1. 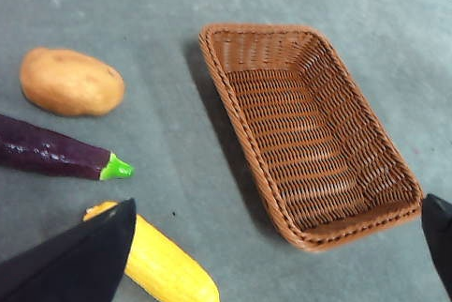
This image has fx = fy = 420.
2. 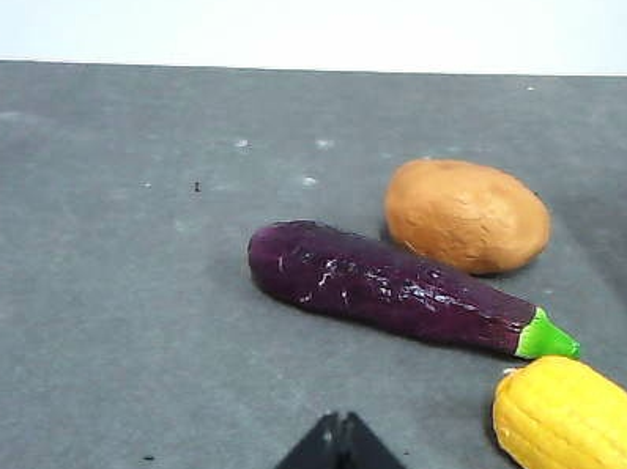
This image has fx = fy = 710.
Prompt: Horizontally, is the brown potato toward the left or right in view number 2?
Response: right

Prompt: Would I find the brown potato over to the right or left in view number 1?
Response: left

